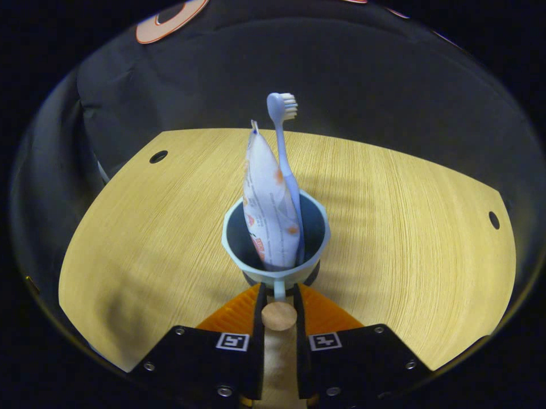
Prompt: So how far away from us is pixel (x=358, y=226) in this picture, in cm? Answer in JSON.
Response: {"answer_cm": 23.5}

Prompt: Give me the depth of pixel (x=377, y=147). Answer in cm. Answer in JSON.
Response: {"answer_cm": 33.9}

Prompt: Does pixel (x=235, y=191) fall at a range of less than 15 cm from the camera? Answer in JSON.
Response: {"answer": false}

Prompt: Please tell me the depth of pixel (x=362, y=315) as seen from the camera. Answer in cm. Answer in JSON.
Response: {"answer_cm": 16.3}

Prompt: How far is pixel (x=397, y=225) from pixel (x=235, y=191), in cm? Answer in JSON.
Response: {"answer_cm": 27.0}

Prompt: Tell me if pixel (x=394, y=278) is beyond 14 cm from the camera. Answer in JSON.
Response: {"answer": true}

